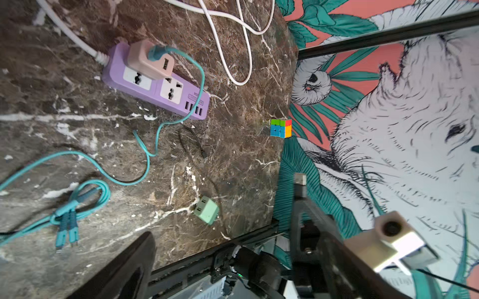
How wide is the green charger block at (x=207, y=209) from the gripper's point of view, in millimeters? Leave out the unit.
51
How far does the camera sit from the green charger block at (x=207, y=209), in millimeters? Leave out the unit.
353
how far is the green charger block at (x=207, y=209) from the purple power strip at (x=178, y=91) in real life
Give it in millimeters. Leave out the unit.
224
